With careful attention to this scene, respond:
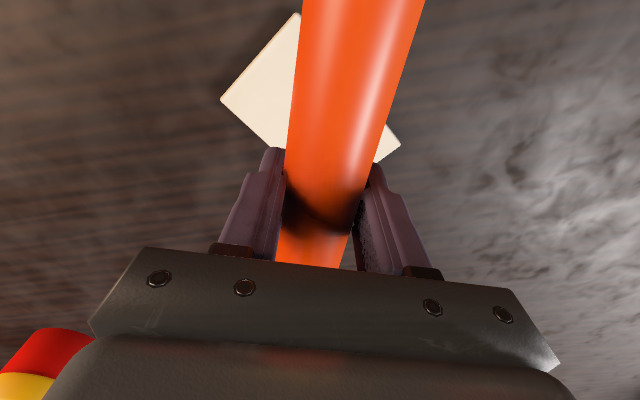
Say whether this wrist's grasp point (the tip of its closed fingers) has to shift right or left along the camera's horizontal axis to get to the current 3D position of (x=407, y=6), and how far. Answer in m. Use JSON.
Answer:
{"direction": "right", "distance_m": 0.025}

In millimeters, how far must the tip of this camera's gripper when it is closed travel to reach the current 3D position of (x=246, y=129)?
103

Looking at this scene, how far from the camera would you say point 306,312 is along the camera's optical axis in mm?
58

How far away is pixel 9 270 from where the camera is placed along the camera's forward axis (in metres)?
0.323

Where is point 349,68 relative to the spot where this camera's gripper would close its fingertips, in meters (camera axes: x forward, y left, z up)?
(-0.067, -0.009, 0.028)

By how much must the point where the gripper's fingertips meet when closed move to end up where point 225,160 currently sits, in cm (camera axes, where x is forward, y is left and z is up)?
(8.7, 8.3, 2.2)

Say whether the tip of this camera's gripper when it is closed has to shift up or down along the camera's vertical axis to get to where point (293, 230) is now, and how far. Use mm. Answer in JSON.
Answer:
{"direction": "down", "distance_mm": 27}

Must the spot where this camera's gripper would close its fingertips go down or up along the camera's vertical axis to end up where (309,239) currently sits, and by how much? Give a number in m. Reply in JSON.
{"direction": "down", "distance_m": 0.031}

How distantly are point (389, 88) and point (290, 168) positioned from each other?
0.050 m

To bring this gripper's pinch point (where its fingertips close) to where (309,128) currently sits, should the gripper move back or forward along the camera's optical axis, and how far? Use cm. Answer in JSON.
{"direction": "back", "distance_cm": 5.1}

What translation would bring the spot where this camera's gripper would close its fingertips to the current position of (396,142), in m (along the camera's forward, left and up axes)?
(0.066, -0.060, 0.033)

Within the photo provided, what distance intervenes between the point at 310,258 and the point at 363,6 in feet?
0.339

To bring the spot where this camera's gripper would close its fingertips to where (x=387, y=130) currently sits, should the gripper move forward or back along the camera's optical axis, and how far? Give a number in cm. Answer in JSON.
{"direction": "forward", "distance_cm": 6.1}

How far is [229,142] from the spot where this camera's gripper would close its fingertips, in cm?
11.4

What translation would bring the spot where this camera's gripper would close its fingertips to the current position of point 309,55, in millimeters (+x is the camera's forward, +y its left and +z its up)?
(-63, 4, 34)

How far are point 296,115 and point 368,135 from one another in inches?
1.12

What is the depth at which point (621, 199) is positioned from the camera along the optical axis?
26.4cm

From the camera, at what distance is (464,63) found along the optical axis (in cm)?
19.5

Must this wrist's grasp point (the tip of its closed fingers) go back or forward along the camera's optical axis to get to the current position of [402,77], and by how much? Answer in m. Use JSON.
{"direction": "forward", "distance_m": 0.048}

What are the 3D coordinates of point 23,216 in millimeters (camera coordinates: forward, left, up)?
(276, 297, -17)
